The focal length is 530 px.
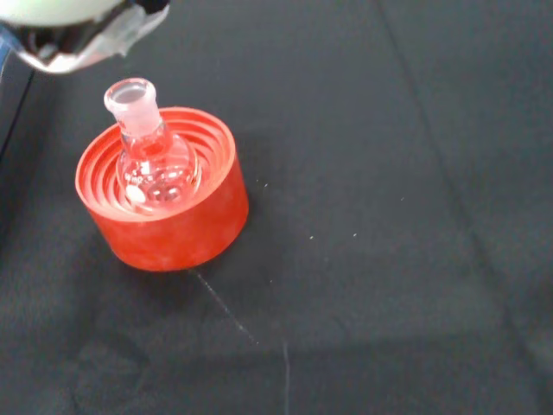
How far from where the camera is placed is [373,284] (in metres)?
0.295

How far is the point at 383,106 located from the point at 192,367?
0.762 feet

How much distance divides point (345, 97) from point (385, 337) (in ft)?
0.658

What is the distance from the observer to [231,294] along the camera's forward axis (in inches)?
11.86

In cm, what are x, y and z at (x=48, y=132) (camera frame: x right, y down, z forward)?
(-17.7, -5.8, 41.2)

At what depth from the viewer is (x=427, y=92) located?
0.398m

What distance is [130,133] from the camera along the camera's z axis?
0.939 ft

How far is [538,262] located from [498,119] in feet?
0.395

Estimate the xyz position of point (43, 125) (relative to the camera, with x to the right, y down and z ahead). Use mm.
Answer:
(-184, -65, 418)

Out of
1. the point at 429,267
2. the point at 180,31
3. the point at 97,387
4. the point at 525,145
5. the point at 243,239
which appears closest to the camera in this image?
the point at 97,387

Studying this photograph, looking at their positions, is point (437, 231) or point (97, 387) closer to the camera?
point (97, 387)

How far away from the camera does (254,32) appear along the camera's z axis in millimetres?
475

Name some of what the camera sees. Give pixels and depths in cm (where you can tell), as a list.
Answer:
- stand [177, 238]: 29.7 cm
- small clear flask [151, 156]

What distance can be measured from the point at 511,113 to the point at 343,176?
13.0 centimetres

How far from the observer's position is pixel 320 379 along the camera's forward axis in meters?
0.263

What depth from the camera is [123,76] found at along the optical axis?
0.451 metres

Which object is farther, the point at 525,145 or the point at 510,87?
the point at 510,87

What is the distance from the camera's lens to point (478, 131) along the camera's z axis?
14.41 inches
